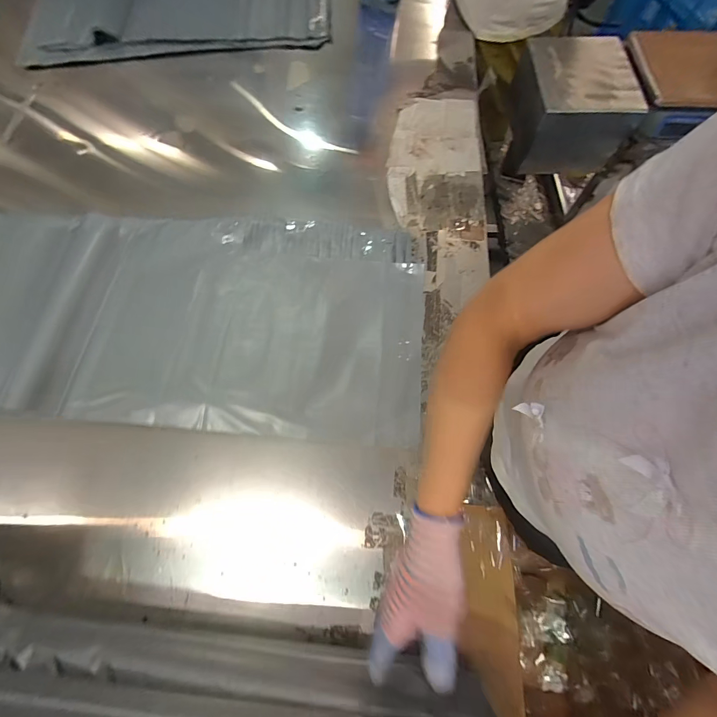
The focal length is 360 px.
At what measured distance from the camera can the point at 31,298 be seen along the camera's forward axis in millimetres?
622

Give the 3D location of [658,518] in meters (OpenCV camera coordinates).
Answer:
(0.171, 0.092, 0.203)

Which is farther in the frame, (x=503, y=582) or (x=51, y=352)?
(x=51, y=352)

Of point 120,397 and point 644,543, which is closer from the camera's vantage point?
point 644,543

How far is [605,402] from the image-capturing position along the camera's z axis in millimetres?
228

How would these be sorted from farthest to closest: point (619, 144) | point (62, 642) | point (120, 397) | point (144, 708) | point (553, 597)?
point (619, 144), point (553, 597), point (120, 397), point (62, 642), point (144, 708)

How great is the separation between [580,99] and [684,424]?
792mm

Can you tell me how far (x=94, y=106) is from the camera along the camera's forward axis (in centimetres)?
104.6

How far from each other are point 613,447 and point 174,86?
4.299 ft

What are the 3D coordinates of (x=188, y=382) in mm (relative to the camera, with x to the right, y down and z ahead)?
(-256, 36, 536)

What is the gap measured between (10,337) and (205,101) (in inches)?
34.73

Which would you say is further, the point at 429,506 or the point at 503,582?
the point at 503,582

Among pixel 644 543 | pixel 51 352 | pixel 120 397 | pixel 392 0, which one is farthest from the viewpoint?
pixel 392 0

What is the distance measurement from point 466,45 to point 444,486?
1.145 meters

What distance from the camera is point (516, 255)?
1.042m

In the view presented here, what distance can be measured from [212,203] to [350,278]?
1.829 meters

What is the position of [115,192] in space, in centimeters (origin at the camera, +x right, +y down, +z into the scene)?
(-123.7, -84.5, 181.1)

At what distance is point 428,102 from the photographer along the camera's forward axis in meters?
0.825

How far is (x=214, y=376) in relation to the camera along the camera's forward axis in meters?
0.540

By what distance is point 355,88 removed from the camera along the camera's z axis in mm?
1155

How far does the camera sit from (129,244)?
63.8 centimetres

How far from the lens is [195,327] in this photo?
56.9cm

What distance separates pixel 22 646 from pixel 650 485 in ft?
1.961
